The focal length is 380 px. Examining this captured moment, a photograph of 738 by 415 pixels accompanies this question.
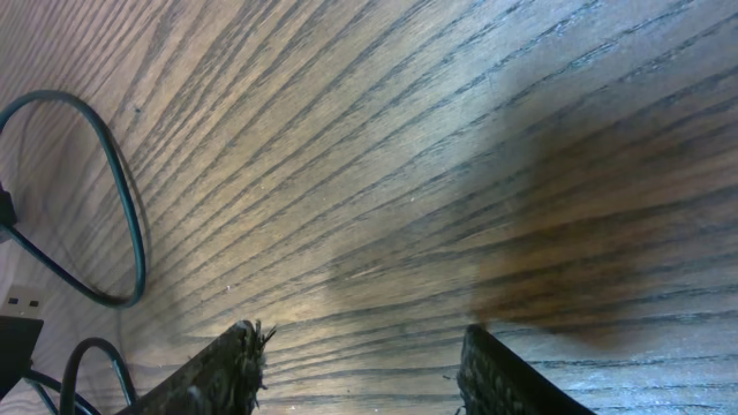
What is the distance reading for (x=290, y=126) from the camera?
0.125 metres

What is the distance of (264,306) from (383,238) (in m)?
0.064

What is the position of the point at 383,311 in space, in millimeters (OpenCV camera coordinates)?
(6, 35, 122)

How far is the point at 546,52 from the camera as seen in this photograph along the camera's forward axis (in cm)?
8.6

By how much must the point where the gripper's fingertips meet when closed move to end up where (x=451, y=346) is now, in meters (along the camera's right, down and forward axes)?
(0.026, 0.008, 0.018)

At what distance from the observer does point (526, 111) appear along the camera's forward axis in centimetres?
9.0

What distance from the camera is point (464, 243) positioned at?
0.343ft

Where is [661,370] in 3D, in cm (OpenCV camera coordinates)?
(7.0, 3.9, 8.8)

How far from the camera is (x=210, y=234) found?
0.156m

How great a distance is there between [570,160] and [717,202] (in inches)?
1.13

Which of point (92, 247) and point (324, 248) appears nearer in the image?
point (324, 248)

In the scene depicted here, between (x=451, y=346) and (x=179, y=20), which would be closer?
(x=451, y=346)

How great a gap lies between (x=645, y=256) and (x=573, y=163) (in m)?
0.026

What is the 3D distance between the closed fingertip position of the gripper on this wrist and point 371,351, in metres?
0.037

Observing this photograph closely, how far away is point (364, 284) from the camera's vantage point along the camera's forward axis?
12.3 centimetres

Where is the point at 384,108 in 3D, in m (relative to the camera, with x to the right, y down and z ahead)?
(0.005, -0.028, 0.107)

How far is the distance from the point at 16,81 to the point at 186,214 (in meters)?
0.147

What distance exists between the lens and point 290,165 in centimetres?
12.8

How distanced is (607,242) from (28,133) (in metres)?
0.287

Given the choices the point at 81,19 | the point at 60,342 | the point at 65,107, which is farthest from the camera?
the point at 60,342

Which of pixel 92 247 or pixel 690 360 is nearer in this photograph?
pixel 690 360

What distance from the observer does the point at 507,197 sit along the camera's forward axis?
96 millimetres

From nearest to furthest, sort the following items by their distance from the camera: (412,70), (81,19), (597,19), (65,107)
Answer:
(597,19)
(412,70)
(81,19)
(65,107)

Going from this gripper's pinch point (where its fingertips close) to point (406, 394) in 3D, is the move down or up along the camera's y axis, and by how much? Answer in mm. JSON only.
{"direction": "down", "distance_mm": 29}

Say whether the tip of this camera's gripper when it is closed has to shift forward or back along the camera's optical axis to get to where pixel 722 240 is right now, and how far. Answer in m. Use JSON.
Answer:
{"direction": "back", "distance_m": 0.017}

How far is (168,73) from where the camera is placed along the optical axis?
14.8 centimetres

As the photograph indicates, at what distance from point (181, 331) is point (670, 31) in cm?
20.9
